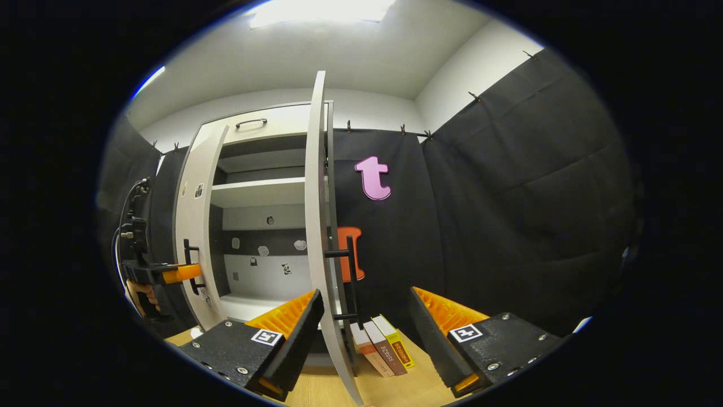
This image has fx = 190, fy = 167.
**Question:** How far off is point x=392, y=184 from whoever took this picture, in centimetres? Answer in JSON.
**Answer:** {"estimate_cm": 112.5}

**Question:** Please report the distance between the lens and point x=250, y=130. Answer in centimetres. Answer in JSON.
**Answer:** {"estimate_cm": 47.8}

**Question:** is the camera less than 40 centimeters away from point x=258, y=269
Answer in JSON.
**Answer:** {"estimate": false}

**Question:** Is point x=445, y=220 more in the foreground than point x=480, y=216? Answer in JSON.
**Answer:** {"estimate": false}

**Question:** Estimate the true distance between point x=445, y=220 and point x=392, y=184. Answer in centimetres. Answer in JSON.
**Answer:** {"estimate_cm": 43.3}

